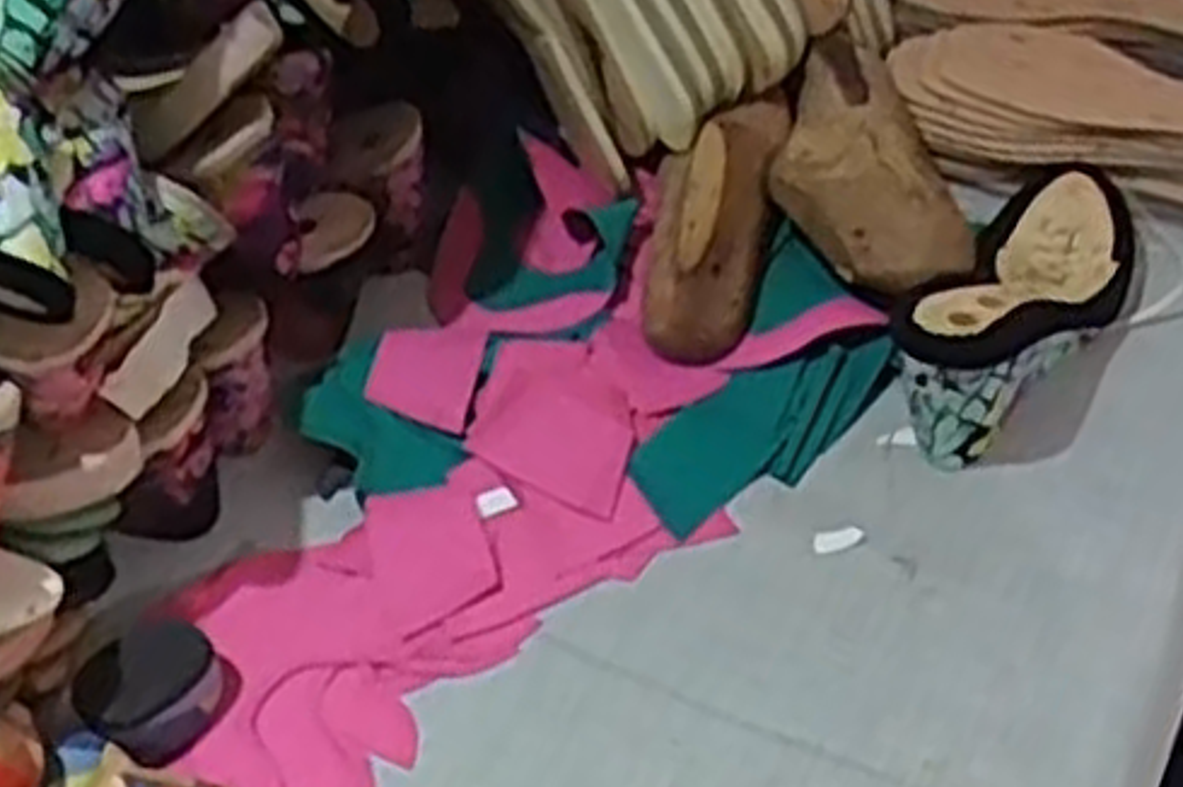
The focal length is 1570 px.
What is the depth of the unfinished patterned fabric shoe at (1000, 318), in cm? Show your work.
Edges: (1128, 203), (910, 423)
Physical span parallel to the image plane ≈ 16.2 cm
Apparent span = √((1128 - 910)² + (423 - 203)²) = 310 px
Depth = focal length · physical span / apparent span = 1570 · 16.2 / 310 = 82.0 cm
